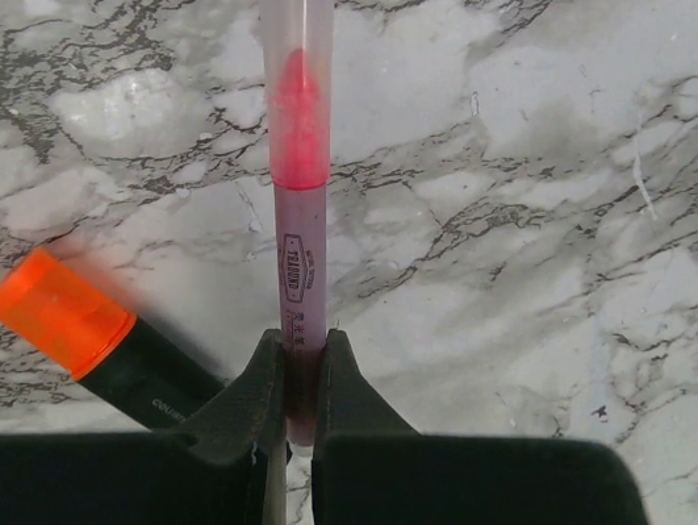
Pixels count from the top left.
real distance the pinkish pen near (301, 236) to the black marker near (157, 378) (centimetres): 7.7
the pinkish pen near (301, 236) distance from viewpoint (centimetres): 10.7
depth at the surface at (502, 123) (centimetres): 16.0
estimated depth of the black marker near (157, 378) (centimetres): 15.2
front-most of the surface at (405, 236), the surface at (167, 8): surface at (167, 8)
